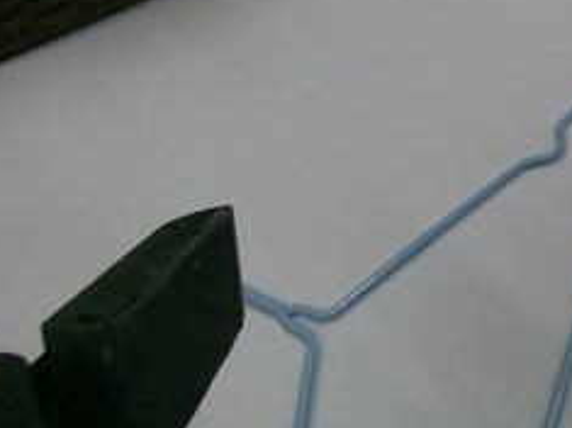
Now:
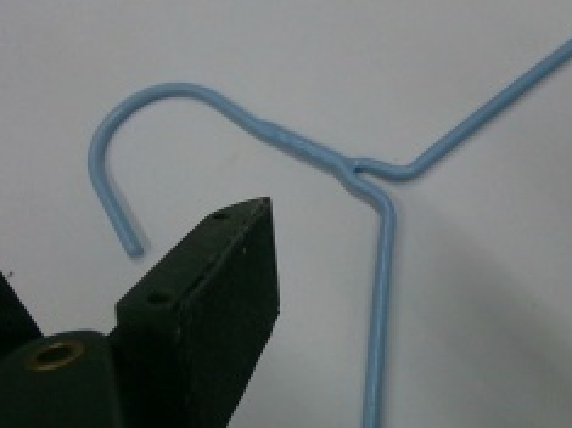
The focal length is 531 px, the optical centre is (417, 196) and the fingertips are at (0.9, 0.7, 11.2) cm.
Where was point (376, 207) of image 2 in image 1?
[303, 342]
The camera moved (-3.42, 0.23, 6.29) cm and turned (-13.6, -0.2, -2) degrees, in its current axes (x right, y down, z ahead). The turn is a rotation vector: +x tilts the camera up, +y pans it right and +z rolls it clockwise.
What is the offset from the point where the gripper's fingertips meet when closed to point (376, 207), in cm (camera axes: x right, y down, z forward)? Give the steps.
Same point in image 1: (303, 342)
Lens distortion: small
Without the rotation = (303, 342) rotated by (13.6, 0.2, 2) degrees = (306, 209)
Disparity in x = 306 − 376 = -70 px
Pixels from centre = 306 − 417 = -111 px
Depth = (focal length × move right − pixels from centre × move ahead) ÷ disparity = (531 × (-3.42) − (-111) × 6.29) ÷ (-70) = (-1816.02 − (-698.19)) ÷ (-70) = -1117.83 ÷ (-70) = 16.0 cm
Right of the camera = (x − centre x) × depth ÷ focal length = (376 − 417) × 16.0 ÷ 531 = -1.2 cm
Down from the camera = (y − centre y) × depth ÷ focal length = (207 − 196) × 16.0 ÷ 531 = 0.3 cm
Offset = (right, down, depth) − fingertips = (-1.2, 0.3, 16.0) − (0.9, 0.7, 11.2) = (-2.1, -0.4, 4.8) cm
Between the fingers? no
